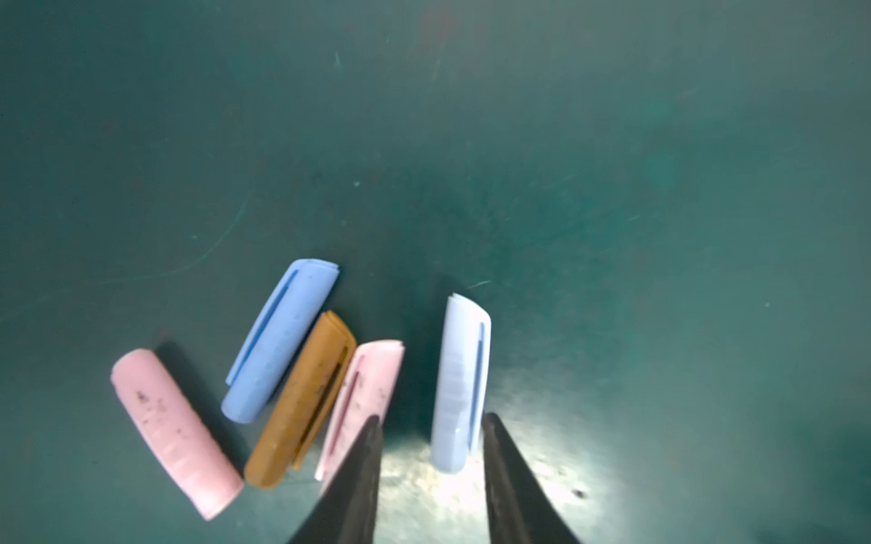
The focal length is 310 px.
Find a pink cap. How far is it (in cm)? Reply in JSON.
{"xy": [179, 440], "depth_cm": 10.4}
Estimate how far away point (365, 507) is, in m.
0.082
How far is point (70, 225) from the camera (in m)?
0.114
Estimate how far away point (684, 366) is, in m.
0.128
